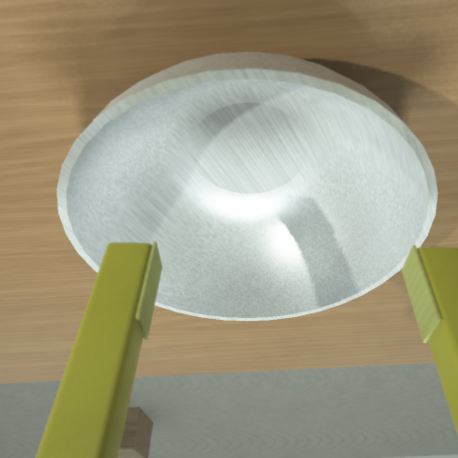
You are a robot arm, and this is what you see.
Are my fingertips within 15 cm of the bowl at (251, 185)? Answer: Yes
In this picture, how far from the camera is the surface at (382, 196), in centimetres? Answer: 17.9
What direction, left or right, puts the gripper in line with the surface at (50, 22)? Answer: left
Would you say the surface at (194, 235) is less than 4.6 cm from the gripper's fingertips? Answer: No
